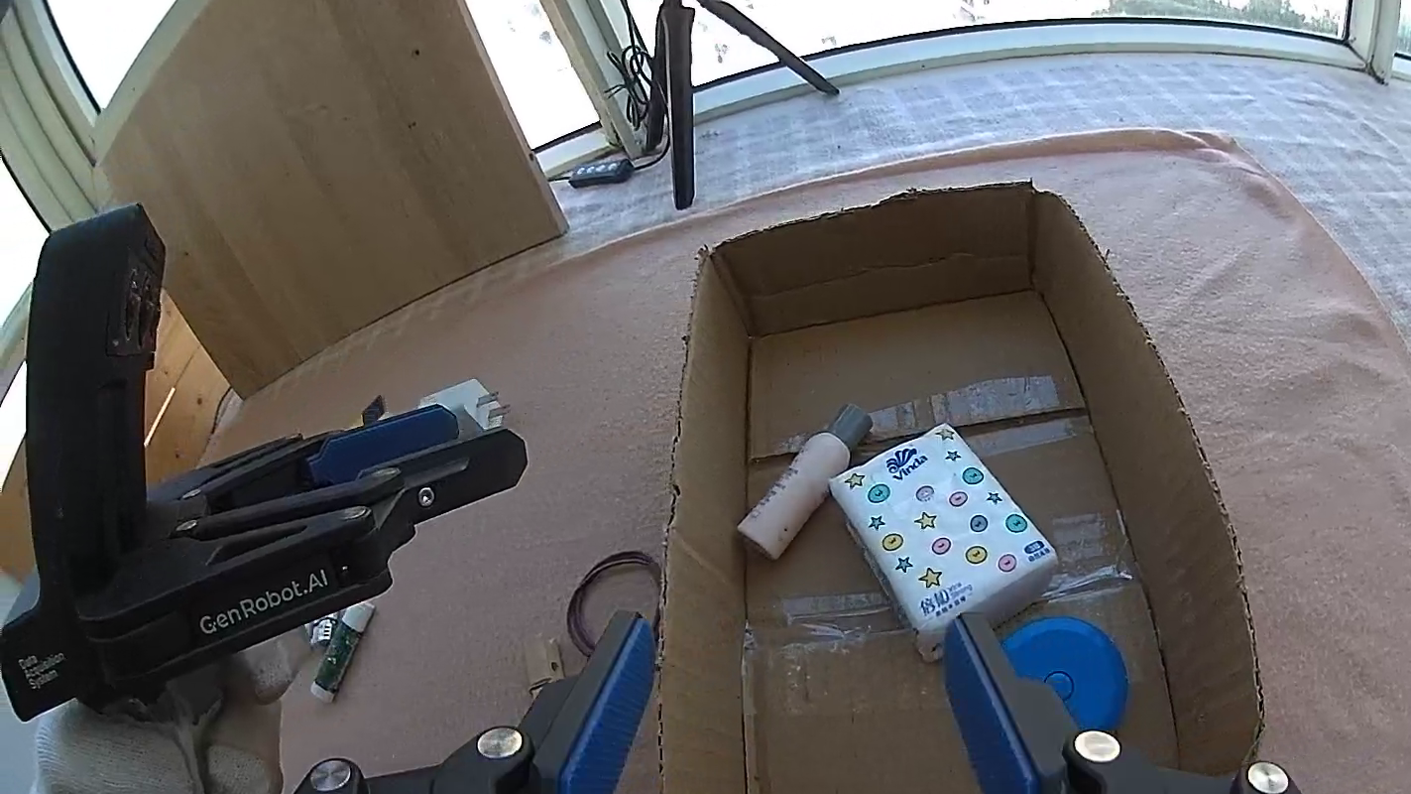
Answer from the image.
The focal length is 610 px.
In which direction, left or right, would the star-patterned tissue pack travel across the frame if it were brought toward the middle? left
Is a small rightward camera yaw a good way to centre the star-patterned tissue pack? yes
